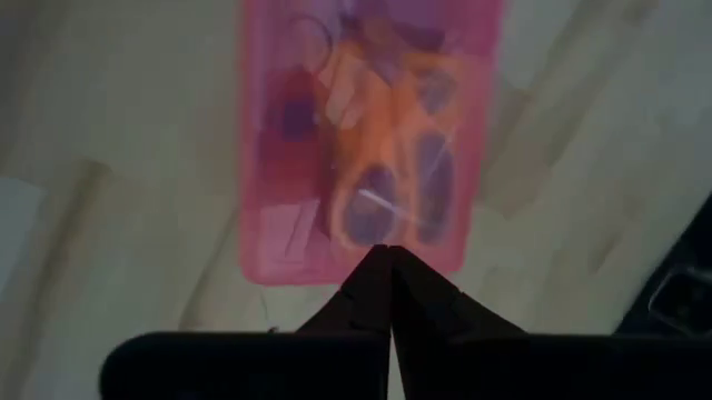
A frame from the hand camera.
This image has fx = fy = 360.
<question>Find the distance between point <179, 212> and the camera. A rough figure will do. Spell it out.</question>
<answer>Twenty-one centimetres.</answer>
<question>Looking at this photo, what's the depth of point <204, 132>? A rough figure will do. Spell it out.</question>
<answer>Twenty centimetres.</answer>
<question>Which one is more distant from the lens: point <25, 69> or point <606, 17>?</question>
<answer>Point <606, 17>.</answer>
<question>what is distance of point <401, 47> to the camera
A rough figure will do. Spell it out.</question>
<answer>Twenty-one centimetres.</answer>
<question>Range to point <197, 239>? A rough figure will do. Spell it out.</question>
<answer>Twenty-two centimetres.</answer>
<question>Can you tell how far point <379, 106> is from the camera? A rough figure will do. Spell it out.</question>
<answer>Twenty-one centimetres.</answer>
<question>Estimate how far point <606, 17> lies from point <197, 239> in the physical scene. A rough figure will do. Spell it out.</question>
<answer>Thirty centimetres.</answer>
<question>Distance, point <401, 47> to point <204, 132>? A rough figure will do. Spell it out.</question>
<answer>Twelve centimetres.</answer>
